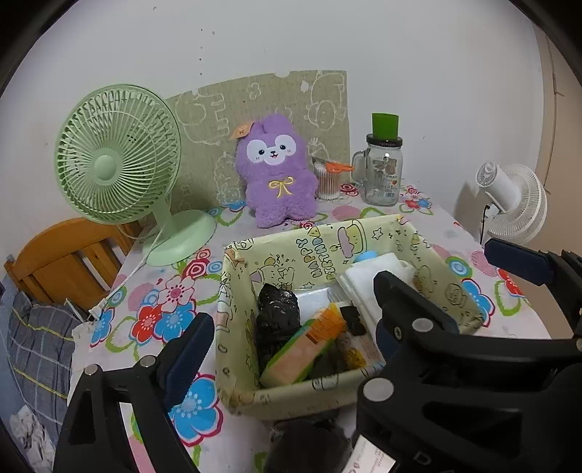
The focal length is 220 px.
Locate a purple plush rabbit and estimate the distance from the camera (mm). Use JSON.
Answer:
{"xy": [278, 171], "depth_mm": 370}

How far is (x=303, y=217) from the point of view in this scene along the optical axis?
0.41 metres

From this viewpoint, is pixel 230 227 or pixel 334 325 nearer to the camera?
pixel 334 325

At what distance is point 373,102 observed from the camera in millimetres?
410

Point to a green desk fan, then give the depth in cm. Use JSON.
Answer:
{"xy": [120, 164], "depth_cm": 20.8}

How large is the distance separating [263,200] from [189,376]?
0.34 metres

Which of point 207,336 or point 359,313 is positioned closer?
point 207,336

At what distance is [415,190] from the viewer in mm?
476

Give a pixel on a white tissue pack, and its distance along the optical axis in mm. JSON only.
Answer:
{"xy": [367, 277], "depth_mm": 178}

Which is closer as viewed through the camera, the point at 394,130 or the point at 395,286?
the point at 395,286

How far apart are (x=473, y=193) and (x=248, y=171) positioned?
2.646 ft

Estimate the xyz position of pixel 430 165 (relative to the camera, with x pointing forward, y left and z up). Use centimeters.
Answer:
(53.2, -40.6, 26.4)

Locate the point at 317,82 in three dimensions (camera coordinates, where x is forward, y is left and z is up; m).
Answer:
(0.370, -0.052, 0.366)

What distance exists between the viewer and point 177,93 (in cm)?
32.8

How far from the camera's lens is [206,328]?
0.347 ft

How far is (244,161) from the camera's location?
0.38 meters

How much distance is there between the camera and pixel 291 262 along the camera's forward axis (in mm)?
238

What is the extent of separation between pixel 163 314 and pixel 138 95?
12.10 inches

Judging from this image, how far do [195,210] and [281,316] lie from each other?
364 mm

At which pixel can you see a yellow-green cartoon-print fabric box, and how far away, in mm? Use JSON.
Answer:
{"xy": [309, 247], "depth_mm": 232}

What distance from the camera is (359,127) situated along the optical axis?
0.45m
